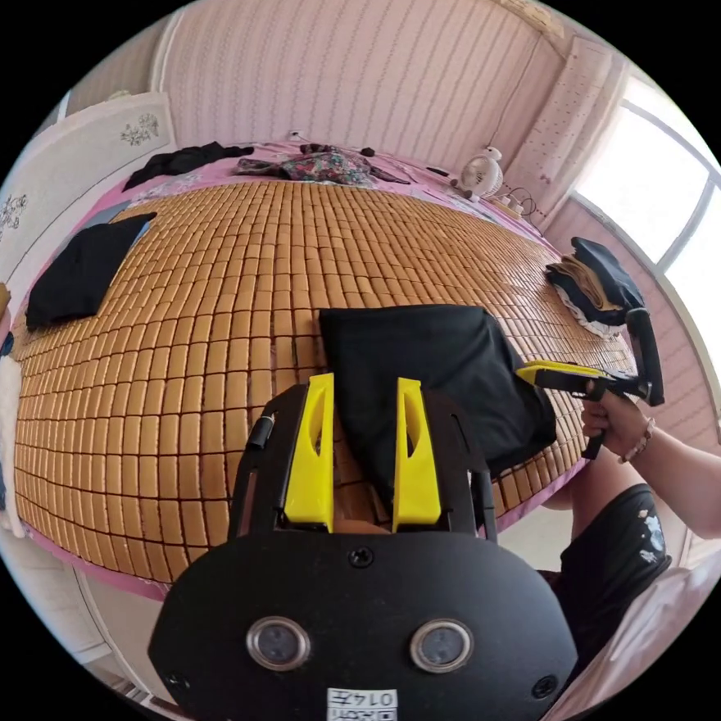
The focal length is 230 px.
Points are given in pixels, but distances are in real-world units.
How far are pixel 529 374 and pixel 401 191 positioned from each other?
2.516 feet

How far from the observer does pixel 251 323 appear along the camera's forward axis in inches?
10.07

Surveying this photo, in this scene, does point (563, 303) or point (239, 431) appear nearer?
point (239, 431)

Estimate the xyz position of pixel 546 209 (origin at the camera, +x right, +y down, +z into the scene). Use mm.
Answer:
(1307, -1120, 1116)

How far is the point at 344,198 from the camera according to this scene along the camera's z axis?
54.3 centimetres

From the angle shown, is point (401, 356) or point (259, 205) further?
point (259, 205)

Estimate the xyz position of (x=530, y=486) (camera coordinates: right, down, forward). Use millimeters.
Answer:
(209, 152, 209)

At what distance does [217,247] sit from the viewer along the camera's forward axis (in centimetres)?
32.9

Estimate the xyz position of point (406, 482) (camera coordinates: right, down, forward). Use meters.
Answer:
(0.015, 0.039, 0.067)

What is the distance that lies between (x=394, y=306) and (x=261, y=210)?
378 mm

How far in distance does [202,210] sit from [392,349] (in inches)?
21.86

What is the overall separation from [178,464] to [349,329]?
222 millimetres

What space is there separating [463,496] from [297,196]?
0.675 meters

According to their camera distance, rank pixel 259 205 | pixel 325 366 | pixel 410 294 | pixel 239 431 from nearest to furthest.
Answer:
pixel 239 431
pixel 325 366
pixel 410 294
pixel 259 205

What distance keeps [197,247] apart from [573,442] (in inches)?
28.23

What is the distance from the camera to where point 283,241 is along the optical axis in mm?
364

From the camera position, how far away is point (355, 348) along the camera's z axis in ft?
0.807

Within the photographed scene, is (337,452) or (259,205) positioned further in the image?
(259,205)

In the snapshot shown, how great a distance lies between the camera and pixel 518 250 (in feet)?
2.196

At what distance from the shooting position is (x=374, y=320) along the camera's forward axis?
0.874ft

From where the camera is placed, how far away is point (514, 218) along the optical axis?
3.389ft

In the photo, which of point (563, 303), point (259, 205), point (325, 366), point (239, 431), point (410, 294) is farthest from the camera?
point (563, 303)

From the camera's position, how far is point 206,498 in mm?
149
